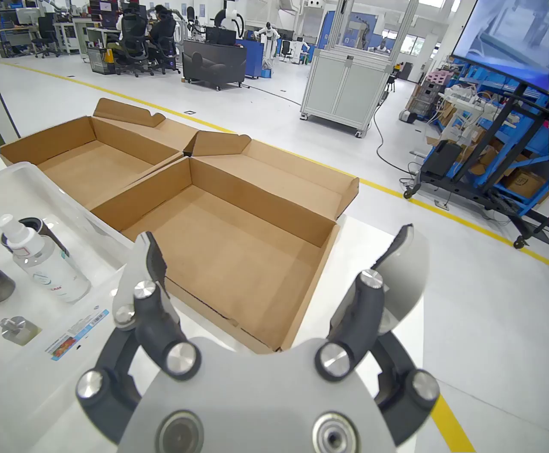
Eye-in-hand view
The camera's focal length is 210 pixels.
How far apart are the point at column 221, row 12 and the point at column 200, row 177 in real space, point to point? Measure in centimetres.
Roughly 414.0 centimetres in a straight line.

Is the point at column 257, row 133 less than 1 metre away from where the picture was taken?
nope

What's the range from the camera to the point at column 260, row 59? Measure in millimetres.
The camera is 4510 millimetres from the point at column 260, row 59.

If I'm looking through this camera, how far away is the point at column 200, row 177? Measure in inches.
About 17.4 inches from the camera.

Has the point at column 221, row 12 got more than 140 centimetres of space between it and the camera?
yep

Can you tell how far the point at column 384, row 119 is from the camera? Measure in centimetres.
Maybe 359.9 centimetres.

